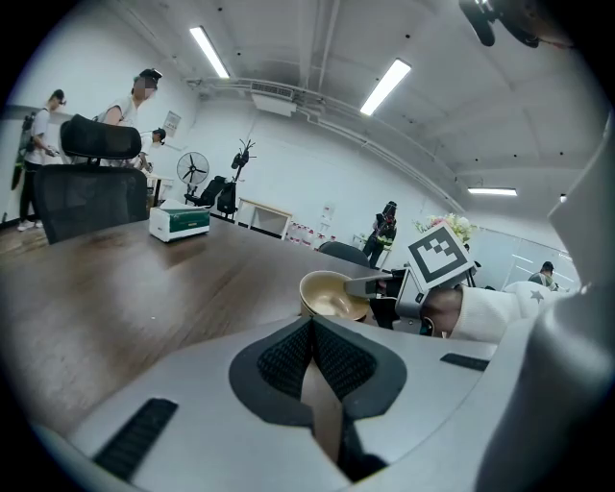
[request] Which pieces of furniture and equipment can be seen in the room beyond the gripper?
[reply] There is a large wooden table, a black office chair, a standing fan, a coat rack and a small side table.
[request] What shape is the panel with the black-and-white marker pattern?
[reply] The marker panel is square.
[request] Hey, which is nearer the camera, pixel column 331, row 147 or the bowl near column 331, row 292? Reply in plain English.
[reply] The bowl near column 331, row 292.
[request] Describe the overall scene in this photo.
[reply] A fisheye view from a gripper looks across a dark wooden table in a bright, white-walled room with strip lights on the ceiling. A second gripper with a patterned marker is at a yellowish bowl, and a green and white box sits further along the table. Several people stand in the background, along with a fan, a coat rack and some chairs.
